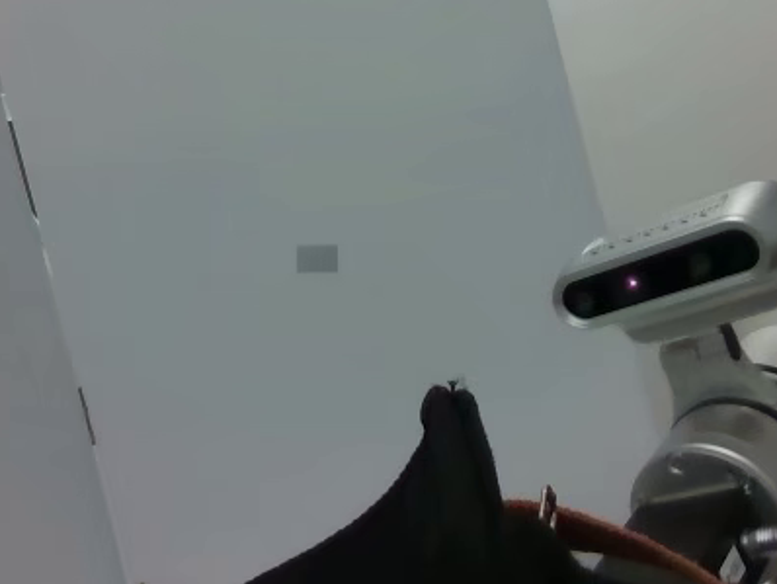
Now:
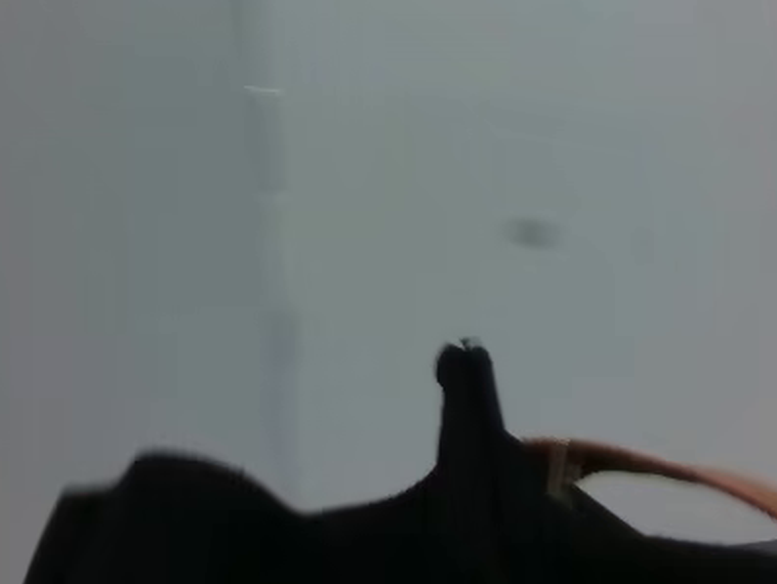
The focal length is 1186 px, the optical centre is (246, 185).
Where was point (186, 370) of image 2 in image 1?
out of view
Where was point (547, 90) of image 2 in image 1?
[309, 114]
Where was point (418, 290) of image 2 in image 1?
[220, 338]
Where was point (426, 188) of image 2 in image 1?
[208, 234]
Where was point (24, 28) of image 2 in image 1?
out of view
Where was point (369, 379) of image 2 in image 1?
[187, 440]
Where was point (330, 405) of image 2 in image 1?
[152, 475]
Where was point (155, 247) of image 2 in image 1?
out of view
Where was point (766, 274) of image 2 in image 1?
[548, 258]
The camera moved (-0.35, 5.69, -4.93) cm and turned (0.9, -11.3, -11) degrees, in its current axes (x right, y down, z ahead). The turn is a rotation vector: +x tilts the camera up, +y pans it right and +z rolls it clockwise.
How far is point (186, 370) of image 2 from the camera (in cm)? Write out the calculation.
Same point in image 1: out of view, so can't triangulate
Depth by eye ≈ 80.2 cm
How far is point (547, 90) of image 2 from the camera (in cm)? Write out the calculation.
Same point in image 1: (309, 114)
Lens distortion: small
Corrected for the turn = (309, 114) rotated by (-0.9, 11.3, 11) degrees = (559, 167)
Parallax in y = 167 − 90 = 77 px
Pixels from centre = 167 − 185 = -18 px
Depth = (focal length × move down − pixels from centre × move ahead) / parallax = (1186 × 5.69 − (-18) × (-4.93)) / 77 = (6748.34 − 88.74) / 77 = 6659.6 / 77 = 86.5 cm
